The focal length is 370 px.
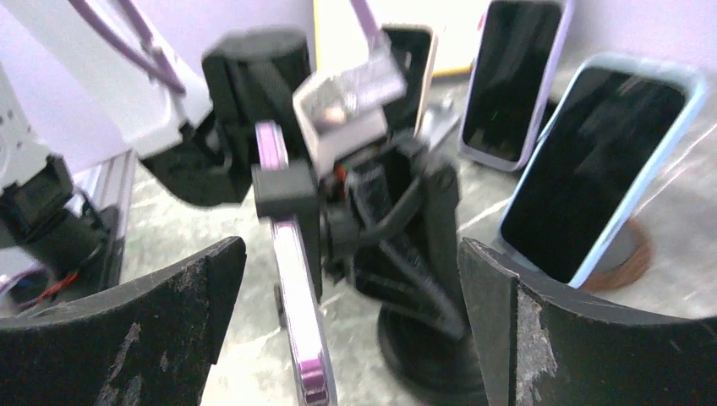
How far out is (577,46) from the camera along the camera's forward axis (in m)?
0.54

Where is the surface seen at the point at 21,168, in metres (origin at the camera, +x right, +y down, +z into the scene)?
(-0.327, -0.031, 0.346)

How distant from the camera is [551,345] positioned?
0.07m

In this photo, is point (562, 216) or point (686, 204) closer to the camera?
point (562, 216)

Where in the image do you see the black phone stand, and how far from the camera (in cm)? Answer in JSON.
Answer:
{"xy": [414, 254], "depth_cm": 22.4}

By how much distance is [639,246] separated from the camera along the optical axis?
0.27 meters

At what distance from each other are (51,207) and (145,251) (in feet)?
0.34

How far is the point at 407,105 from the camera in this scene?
0.39 metres

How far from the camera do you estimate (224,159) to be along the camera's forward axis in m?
0.28

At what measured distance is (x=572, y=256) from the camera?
0.810 feet

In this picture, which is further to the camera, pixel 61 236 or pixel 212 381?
pixel 61 236

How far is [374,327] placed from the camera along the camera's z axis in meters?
0.29

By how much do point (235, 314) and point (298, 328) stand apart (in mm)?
253

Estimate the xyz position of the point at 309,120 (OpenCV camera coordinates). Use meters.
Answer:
(-0.030, -0.043, 0.195)

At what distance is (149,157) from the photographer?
10.93 inches

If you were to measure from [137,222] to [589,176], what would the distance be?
527 mm

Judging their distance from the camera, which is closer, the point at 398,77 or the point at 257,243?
the point at 398,77

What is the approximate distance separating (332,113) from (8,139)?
1.077ft
